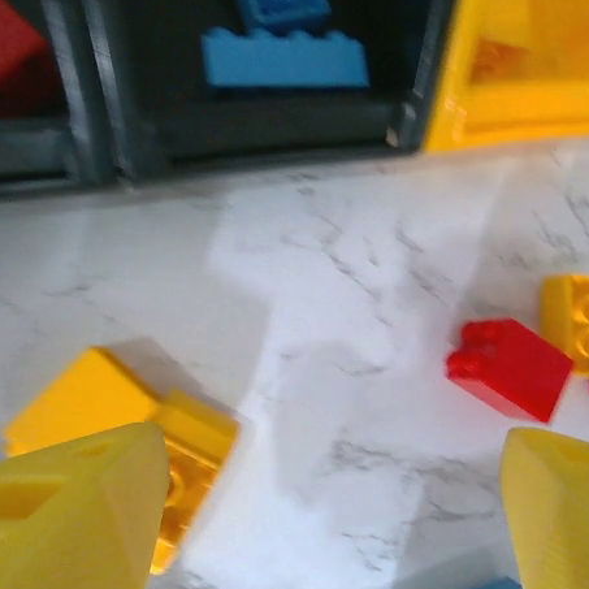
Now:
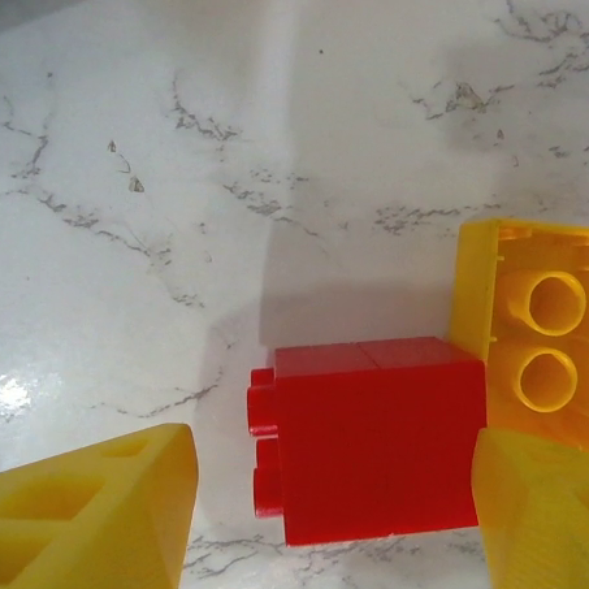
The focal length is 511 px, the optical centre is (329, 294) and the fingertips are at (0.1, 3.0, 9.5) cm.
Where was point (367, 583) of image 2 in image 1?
[435, 494]
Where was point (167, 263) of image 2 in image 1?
[378, 301]
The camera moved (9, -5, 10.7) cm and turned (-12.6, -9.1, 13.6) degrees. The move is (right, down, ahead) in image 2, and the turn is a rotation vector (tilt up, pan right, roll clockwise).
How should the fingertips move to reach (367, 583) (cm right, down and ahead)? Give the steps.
Match in image 1: (435, 494)
Lens distortion: small
With the camera's turn undone = (435, 494) rotated by (12.6, 9.1, -13.6) degrees = (546, 341)
Disparity in y = 341 - 583 = -242 px
Pixels from centre = 341 - 294 = 47 px
Depth = (focal length × move down - pixels from centre × move ahead) / disparity = (511 × (-5) - 47 × 10.7) / (-242) = (-2555 - 502.9) / (-242) = -3057.9 / (-242) = 12.6 cm
Right of the camera = (x - centre x) × depth / focal length = (367 - 329) × 12.6 / 511 = 0.9 cm
Down from the camera = (y - centre y) × depth / focal length = (583 - 294) × 12.6 / 511 = 7.1 cm
From the fingertips = (right, down, depth) - fingertips = (0.9, 7.1, 12.6) - (0.1, 3.0, 9.5) = (0.8, 4.1, 3.1) cm
Would the fingertips close on that exact spot? no
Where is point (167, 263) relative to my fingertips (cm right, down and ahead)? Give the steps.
Match in image 1: (378, 301)
Lens distortion: small
With the camera's turn undone = (378, 301) rotated by (12.6, 9.1, -13.6) degrees = (450, 164)
Disparity in x = 450 - 167 = 283 px
Pixels from centre = 450 - 329 = 121 px
Depth = (focal length × move right - pixels from centre × move ahead) / disparity = (511 × 9 - 121 × 10.7) / 283 = (4599 - 1294.7) / 283 = 3304.3 / 283 = 11.7 cm
Right of the camera = (x - centre x) × depth / focal length = (167 - 329) × 11.7 / 511 = -3.7 cm
Down from the camera = (y - centre y) × depth / focal length = (263 - 294) × 11.7 / 511 = -0.7 cm
From the fingertips = (right, down, depth) - fingertips = (-3.7, -0.7, 11.7) - (0.1, 3.0, 9.5) = (-3.8, -3.7, 2.2) cm
Would the fingertips close on that exact spot? no
